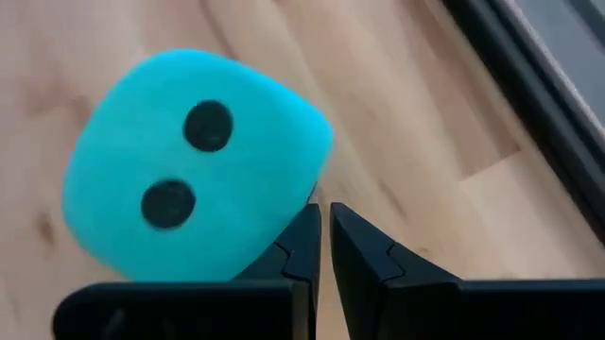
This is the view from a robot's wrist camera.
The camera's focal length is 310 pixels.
Distance and direction, both horizontal and vertical, from the gripper's aim to the die? Give it in meters. Answer in JSON. Count right and down as positive.
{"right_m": -0.043, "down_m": -0.024}
